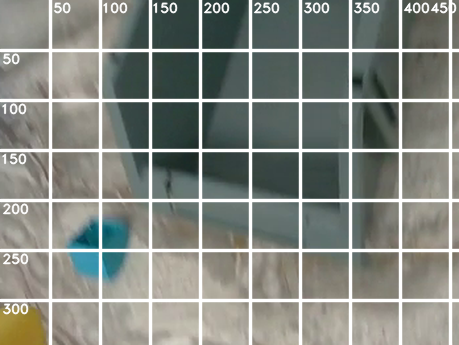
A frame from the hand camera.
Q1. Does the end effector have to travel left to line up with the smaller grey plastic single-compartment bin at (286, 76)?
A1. no

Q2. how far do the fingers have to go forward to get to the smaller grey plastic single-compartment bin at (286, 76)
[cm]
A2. about 28.7 cm

